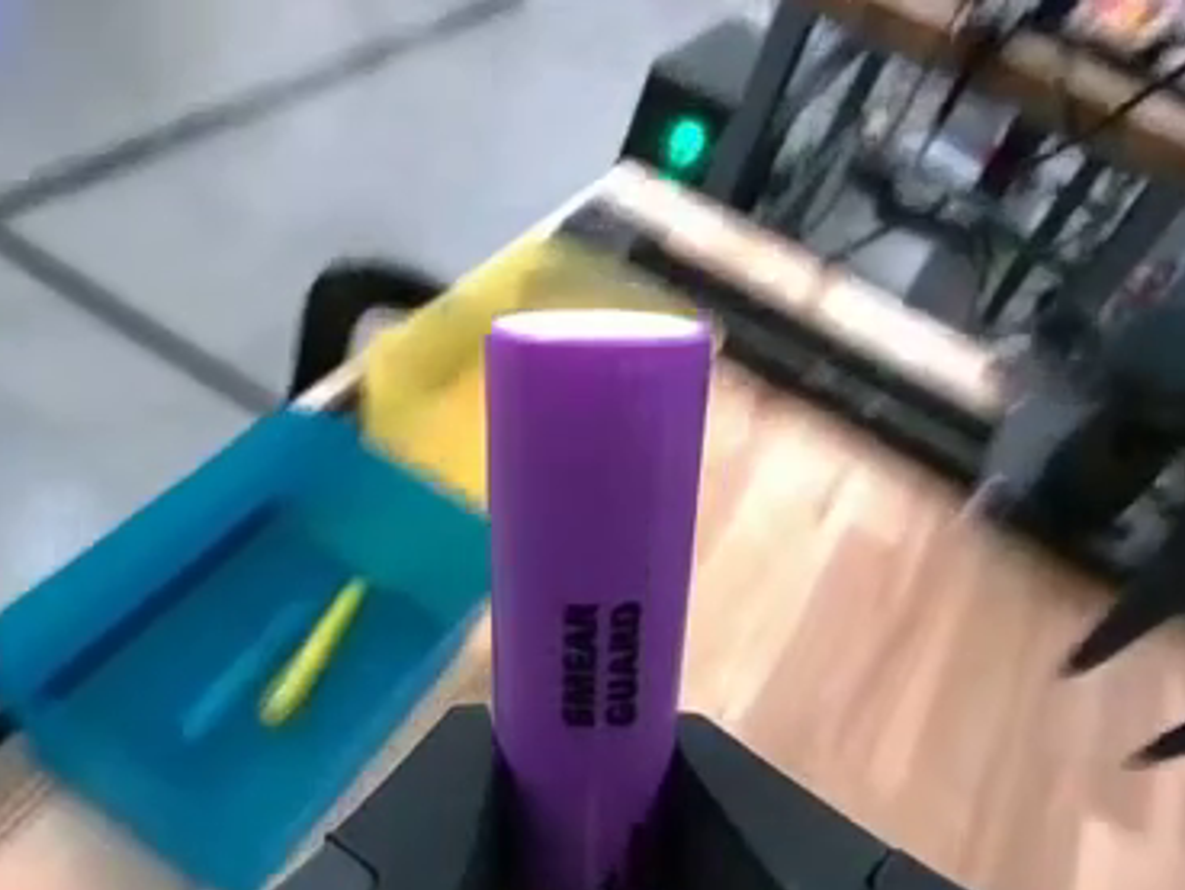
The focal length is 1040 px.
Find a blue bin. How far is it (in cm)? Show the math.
Pixel: (139, 647)
Edges: (91, 798), (379, 456)
Apparent span = √((379 − 91)² + (798 − 456)²) = 447 px
Real span ≈ 19.2 cm
Distance = focal length × real span ÷ apparent span = 1040 × 19.2 ÷ 447 = 44.7 cm
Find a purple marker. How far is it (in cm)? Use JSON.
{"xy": [595, 371], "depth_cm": 7.5}
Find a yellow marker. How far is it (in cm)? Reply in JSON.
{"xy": [293, 679], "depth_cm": 45.5}
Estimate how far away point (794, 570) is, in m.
0.598
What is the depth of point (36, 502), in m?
1.585
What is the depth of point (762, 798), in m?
0.085
